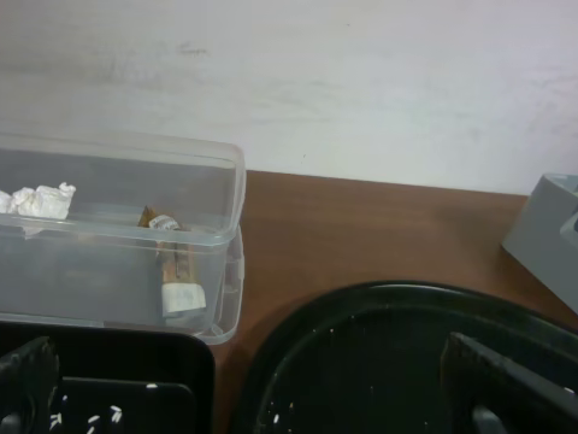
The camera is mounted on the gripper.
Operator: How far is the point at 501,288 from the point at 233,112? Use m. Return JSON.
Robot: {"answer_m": 0.420}
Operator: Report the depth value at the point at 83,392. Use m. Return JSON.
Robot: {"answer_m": 0.252}
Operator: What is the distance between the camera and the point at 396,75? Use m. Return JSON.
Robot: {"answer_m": 0.594}
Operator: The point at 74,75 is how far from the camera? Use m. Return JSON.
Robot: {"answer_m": 0.528}
